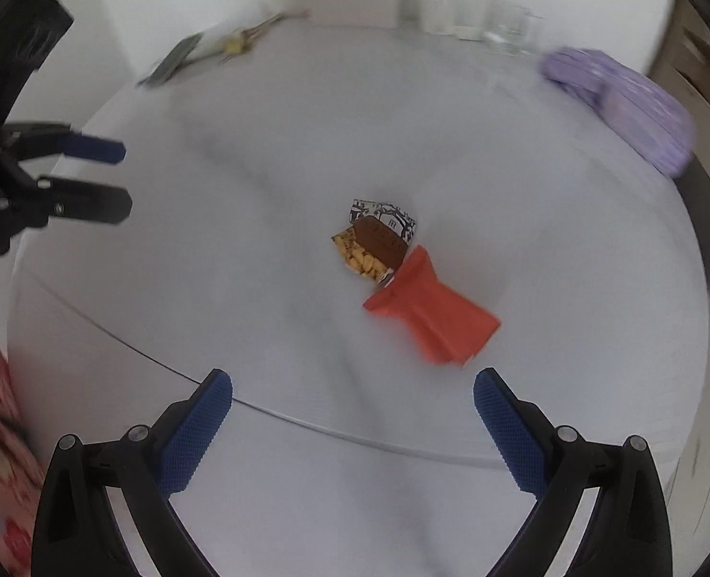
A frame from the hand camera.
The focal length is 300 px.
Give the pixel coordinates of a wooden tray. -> can't see any wooden tray
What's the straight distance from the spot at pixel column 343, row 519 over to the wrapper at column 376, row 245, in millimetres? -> 187mm
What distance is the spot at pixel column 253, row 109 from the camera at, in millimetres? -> 320mm
